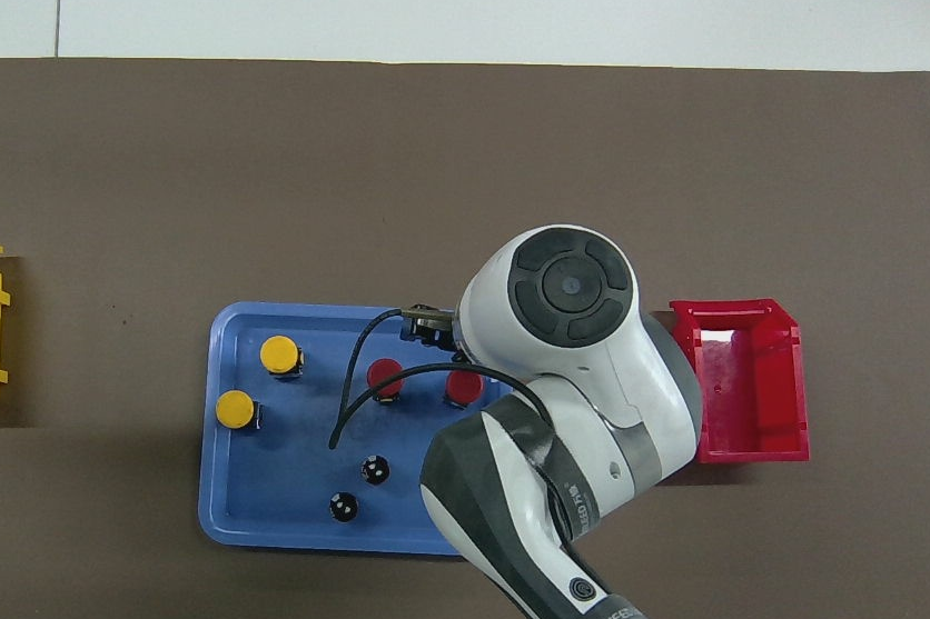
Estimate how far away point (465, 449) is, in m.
0.460
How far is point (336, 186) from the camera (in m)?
0.886
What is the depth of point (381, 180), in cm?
88.6
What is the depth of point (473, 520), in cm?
44.4
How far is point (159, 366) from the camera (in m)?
0.863
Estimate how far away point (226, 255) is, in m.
0.878
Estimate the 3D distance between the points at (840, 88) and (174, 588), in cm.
95.7
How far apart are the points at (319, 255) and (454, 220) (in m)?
0.161
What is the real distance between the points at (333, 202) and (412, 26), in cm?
23.9
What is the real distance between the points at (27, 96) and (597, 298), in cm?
76.5
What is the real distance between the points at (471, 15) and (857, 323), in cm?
57.4
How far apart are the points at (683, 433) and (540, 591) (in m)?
0.132
